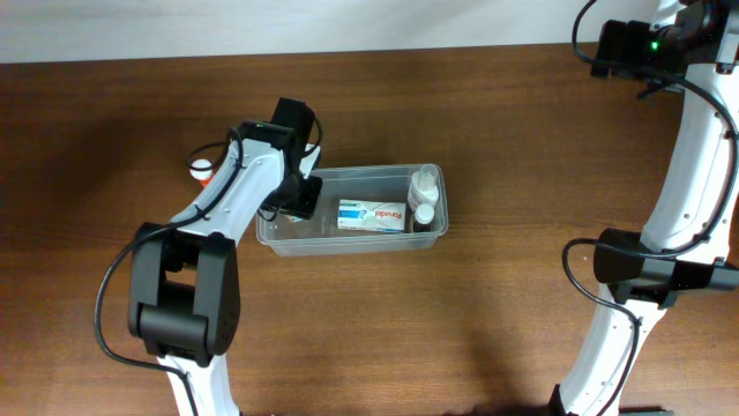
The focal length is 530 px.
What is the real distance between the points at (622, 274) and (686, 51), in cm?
22.3
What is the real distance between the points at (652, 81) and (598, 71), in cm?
6.3
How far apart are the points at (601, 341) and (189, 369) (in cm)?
46.4
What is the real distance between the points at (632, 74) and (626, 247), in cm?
22.4
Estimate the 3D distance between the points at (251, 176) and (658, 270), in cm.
42.5
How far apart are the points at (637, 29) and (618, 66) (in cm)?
4.7
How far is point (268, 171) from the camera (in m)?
0.618
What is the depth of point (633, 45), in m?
0.623
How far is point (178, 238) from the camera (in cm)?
50.9
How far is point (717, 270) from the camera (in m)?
0.493
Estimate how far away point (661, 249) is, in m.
0.501
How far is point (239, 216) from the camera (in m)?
0.553
